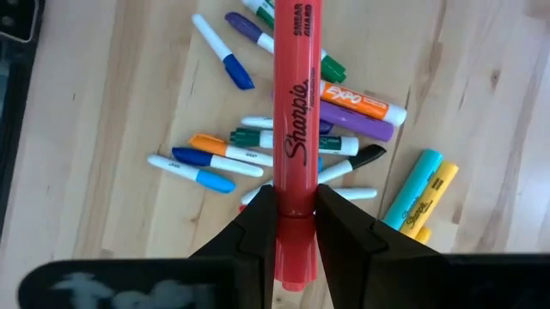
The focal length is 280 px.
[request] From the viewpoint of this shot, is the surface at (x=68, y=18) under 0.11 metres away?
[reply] No.
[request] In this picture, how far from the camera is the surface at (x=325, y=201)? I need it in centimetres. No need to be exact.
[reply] 9 centimetres.
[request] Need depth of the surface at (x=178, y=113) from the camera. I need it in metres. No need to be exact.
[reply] 0.27 metres.
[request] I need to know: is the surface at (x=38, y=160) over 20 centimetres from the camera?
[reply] Yes.
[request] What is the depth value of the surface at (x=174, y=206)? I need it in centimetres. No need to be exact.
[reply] 28 centimetres.
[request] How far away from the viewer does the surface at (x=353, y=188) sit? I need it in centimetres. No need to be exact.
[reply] 28 centimetres.
